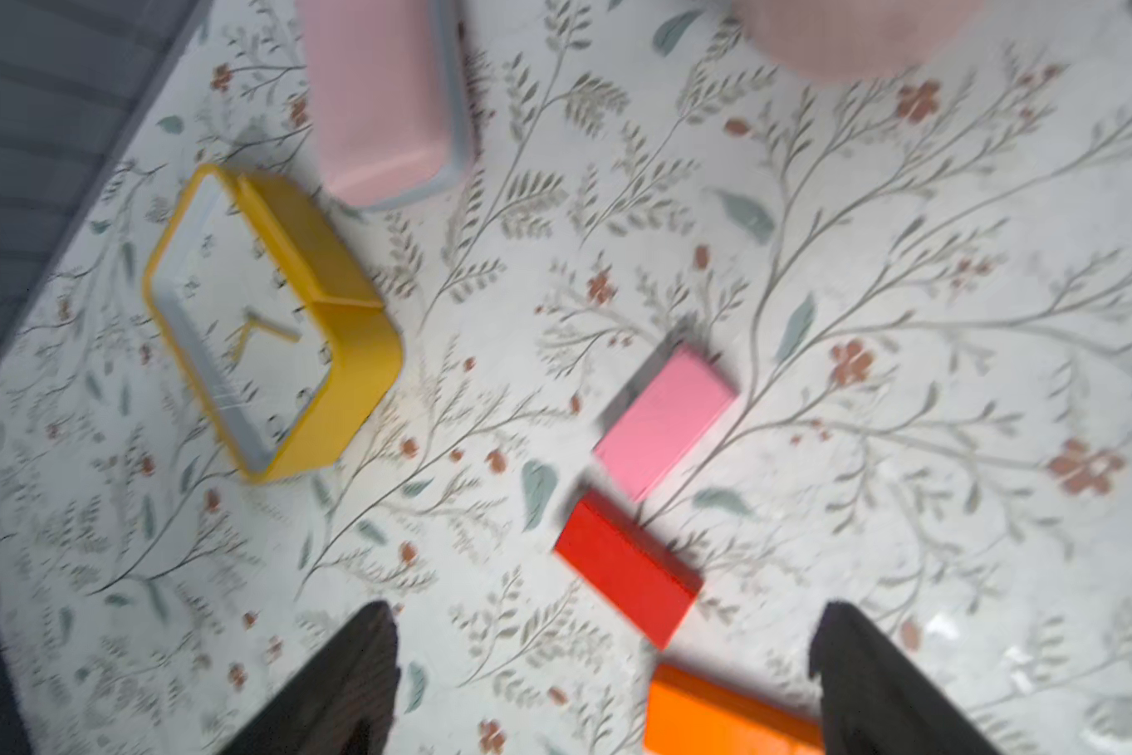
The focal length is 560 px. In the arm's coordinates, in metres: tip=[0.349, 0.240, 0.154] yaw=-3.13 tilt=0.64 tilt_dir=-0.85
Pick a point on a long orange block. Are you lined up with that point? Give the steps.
Long orange block: at (713, 729)
Spot straight below the gripper: (774, 451)
Error right in the picture ≈ -0.020 m
Error up in the picture ≈ -0.103 m
Picture right, in the arm's axes = (cos(yaw), sin(yaw)) = (cos(-3.13), sin(-3.13)) = (-1.000, -0.012)
Picture up, in the arm's axes = (-sin(yaw), cos(yaw)) = (0.012, -1.000)
Move = error right * picture right + error up * picture up = -0.020 * (-1.000, -0.012) + (-0.103) * (0.012, -1.000) = (0.019, 0.103) m
Goal = tip + move = (0.349, 0.240) + (0.019, 0.103) = (0.368, 0.343) m
Length of the move = sqrt(0.019^2 + 0.103^2) = 0.105 m
Lined up (within 0.02 m)? 0.105 >= 0.02, so no
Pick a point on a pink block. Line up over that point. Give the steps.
Pink block: at (668, 418)
Spot straight below the gripper: (774, 451)
Error right in the picture ≈ -0.039 m
Error up in the picture ≈ 0.012 m
Picture right, in the arm's axes = (cos(yaw), sin(yaw)) = (cos(-3.13), sin(-3.13)) = (-1.000, -0.012)
Picture up, in the arm's axes = (-sin(yaw), cos(yaw)) = (0.012, -1.000)
Move = error right * picture right + error up * picture up = -0.039 * (-1.000, -0.012) + 0.012 * (0.012, -1.000) = (0.039, -0.012) m
Goal = tip + move = (0.349, 0.240) + (0.039, -0.012) = (0.388, 0.228) m
Length of the move = sqrt(0.039^2 + (-0.012)^2) = 0.041 m
Already lined up (within 0.02 m)? 0.041 >= 0.02, so no
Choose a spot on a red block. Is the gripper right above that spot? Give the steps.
Red block: at (614, 553)
Spot straight below the gripper: (774, 451)
Error right in the picture ≈ -0.064 m
Error up in the picture ≈ -0.044 m
Picture right, in the arm's axes = (cos(yaw), sin(yaw)) = (cos(-3.13), sin(-3.13)) = (-1.000, -0.012)
Picture up, in the arm's axes = (-sin(yaw), cos(yaw)) = (0.012, -1.000)
Move = error right * picture right + error up * picture up = -0.064 * (-1.000, -0.012) + (-0.044) * (0.012, -1.000) = (0.063, 0.045) m
Goal = tip + move = (0.349, 0.240) + (0.063, 0.045) = (0.412, 0.285) m
Length of the move = sqrt(0.063^2 + 0.045^2) = 0.077 m
Lined up (within 0.02 m)? 0.077 >= 0.02, so no
